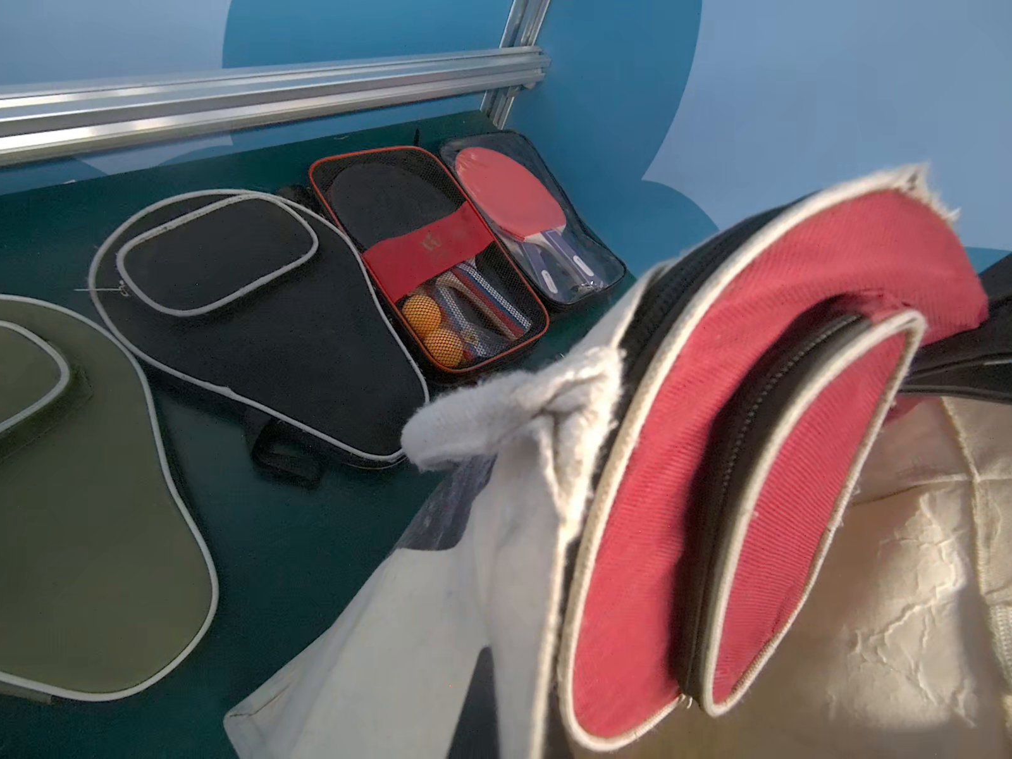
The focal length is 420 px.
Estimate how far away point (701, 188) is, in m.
0.579
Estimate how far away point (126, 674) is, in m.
0.235
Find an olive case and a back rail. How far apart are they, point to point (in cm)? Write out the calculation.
Olive case: at (37, 493), depth ≈ 25.0 cm
Back rail: at (167, 92), depth ≈ 35.4 cm
Offset in the image plane ≈ 29.3 cm
Depth offset = 35.4 - 25.0 = 10.4 cm
Total distance = √(offset in the image plane² + depth offset²) = √(29.3² + 10.4²) = 31.1 cm
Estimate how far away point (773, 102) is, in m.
0.493
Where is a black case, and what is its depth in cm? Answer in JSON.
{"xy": [274, 329], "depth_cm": 33.2}
